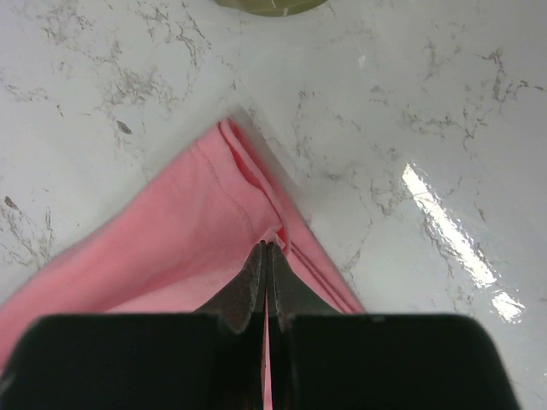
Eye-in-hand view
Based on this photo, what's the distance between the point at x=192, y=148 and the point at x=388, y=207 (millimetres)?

121

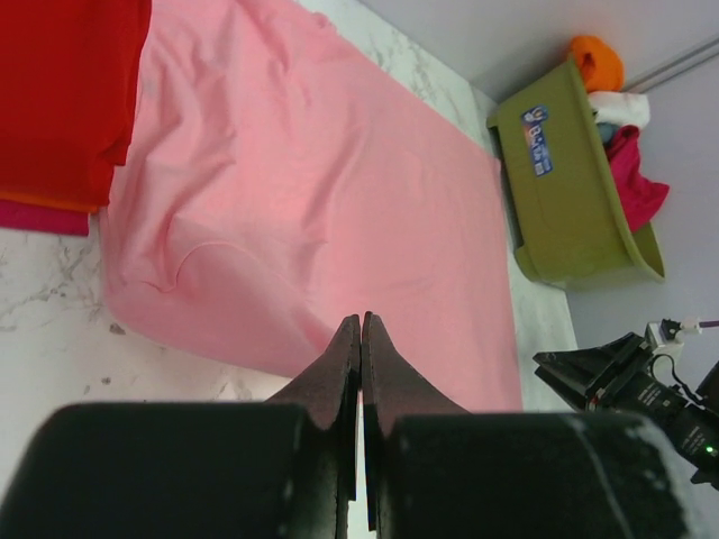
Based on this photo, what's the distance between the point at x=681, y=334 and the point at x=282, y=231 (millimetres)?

497

